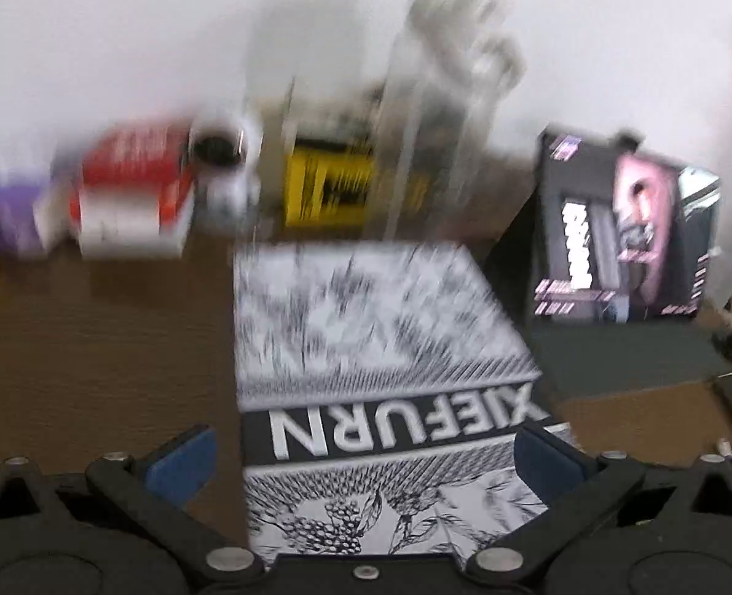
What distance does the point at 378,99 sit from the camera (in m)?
0.50

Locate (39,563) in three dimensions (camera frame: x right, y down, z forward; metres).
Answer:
(-0.048, 0.039, 0.046)

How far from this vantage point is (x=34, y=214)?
1.220 ft

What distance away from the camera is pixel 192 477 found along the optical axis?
109 millimetres

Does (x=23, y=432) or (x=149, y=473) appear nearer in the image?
(x=149, y=473)

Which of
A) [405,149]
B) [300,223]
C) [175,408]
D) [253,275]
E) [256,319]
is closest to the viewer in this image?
[256,319]

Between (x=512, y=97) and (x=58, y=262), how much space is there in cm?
57.6

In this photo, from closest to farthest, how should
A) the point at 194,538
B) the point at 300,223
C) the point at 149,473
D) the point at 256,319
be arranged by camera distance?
the point at 194,538 → the point at 149,473 → the point at 256,319 → the point at 300,223

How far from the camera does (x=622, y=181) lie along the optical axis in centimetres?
40.8

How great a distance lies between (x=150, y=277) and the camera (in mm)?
406

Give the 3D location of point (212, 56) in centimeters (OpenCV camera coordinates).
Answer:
(-16.6, -26.5, 43.2)

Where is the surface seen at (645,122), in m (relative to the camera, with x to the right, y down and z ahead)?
(0.443, -0.284, 0.592)

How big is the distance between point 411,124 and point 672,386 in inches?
14.38

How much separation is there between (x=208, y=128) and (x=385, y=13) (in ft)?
0.76

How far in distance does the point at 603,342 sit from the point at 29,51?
0.70 m

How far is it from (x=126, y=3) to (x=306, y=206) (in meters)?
0.32

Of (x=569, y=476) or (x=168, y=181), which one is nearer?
(x=569, y=476)

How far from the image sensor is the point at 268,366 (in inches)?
8.42

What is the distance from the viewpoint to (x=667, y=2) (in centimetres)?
46.1

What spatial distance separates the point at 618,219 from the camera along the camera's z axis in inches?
16.45

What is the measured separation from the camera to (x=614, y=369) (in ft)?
1.30

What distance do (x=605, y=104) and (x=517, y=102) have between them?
0.506 ft

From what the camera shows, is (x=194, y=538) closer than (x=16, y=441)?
Yes
